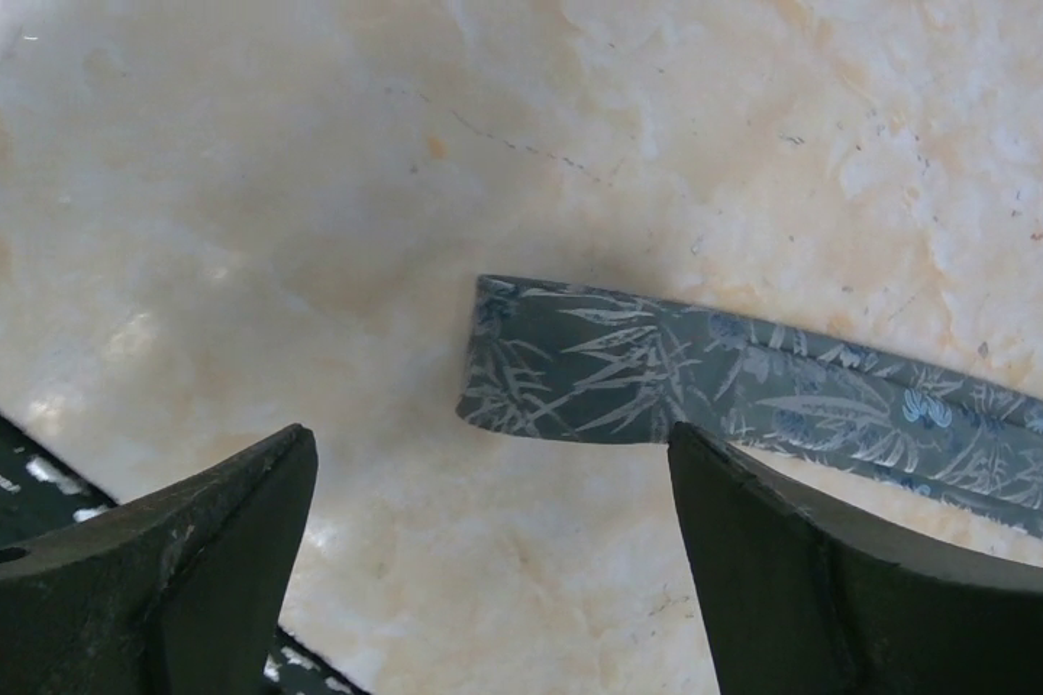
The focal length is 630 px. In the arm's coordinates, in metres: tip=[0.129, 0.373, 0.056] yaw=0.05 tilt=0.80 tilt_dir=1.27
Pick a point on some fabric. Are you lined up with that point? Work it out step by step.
Fabric: at (600, 365)
Where the gripper would land if lowered straight down: (457, 410)
Offset right in the image ≈ 0.037 m
Offset up in the image ≈ 0.013 m
Image right, in the arm's axes = (cos(yaw), sin(yaw)) = (cos(0.05), sin(0.05)) = (0.999, 0.050)
Image up, in the arm's axes = (-sin(yaw), cos(yaw)) = (-0.050, 0.999)
Move = offset right × image right + offset up × image up = 0.037 × (0.999, 0.050) + 0.013 × (-0.050, 0.999) = (0.036, 0.015) m
Target = tip + move = (0.129, 0.373) + (0.036, 0.015) = (0.165, 0.388) m
Length of the move = √(0.036² + 0.015²) = 0.039 m
Lined up (within 0.02 m)? 0.039 ≥ 0.02, so no
